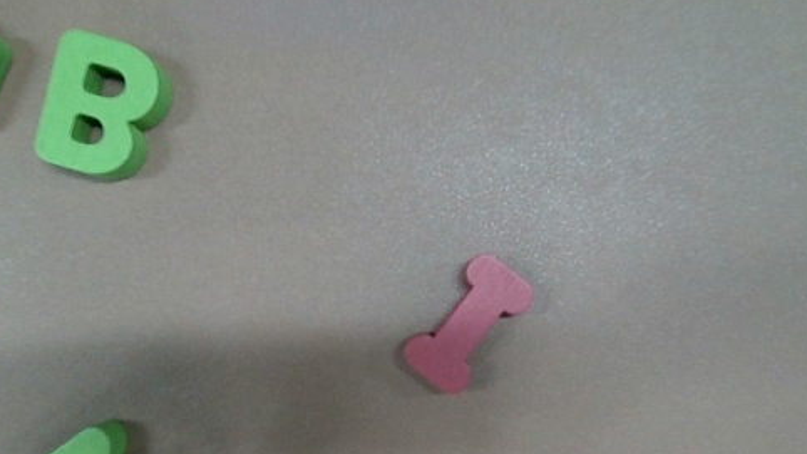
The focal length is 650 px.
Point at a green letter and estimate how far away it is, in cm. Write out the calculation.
Location: (76, 109)
Endpoints: (85, 174), (123, 41)
Span in the image = √((123 − 85)² + (174 − 41)²) = 138 px
Physical span ≈ 3.1 cm
Depth = focal length × physical span ÷ span in the image = 650 × 3.1 ÷ 138 = 14.6 cm
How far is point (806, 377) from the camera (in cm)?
15.6
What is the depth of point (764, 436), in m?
0.157
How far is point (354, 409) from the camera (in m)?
0.157
